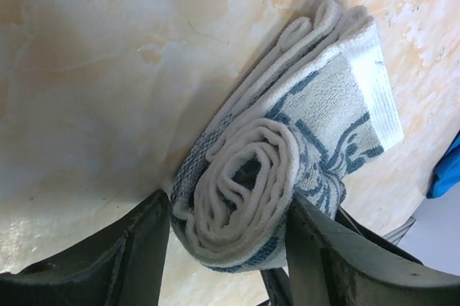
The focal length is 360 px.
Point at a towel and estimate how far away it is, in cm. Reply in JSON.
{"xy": [305, 121], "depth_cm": 15.9}
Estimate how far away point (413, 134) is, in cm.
35.7
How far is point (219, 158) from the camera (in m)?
0.14
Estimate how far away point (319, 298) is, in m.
0.09
